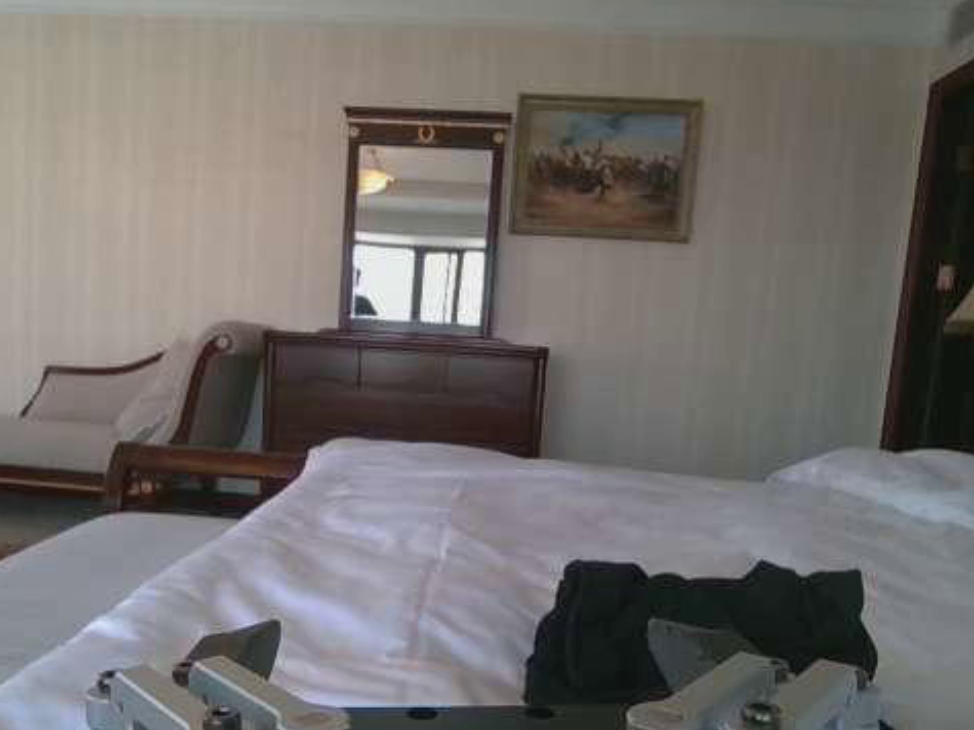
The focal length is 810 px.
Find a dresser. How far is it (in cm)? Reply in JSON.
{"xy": [339, 384], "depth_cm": 324.9}
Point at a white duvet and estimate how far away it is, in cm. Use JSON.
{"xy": [407, 562], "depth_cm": 85.7}
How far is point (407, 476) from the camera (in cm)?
137.8
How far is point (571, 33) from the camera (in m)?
3.46
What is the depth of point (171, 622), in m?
0.66
